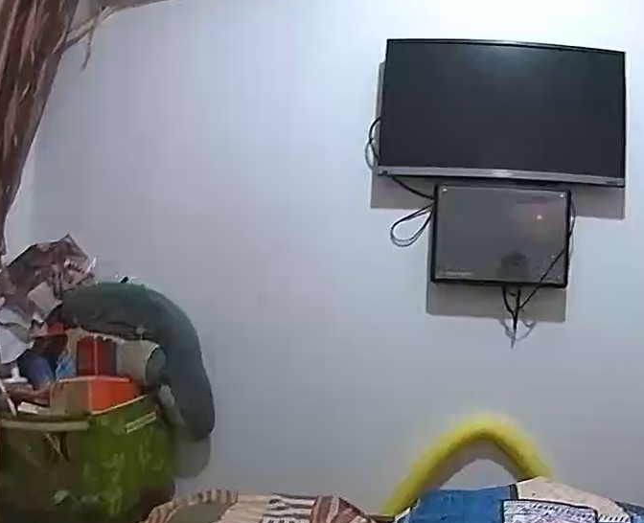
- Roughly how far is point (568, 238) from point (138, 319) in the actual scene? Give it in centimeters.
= 131.7
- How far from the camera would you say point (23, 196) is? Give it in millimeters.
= 2102
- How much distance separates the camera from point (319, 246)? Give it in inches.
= 72.9
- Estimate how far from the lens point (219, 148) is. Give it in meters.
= 1.956
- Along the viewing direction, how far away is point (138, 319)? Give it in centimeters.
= 178.7
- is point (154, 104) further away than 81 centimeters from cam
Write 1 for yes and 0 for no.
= 1
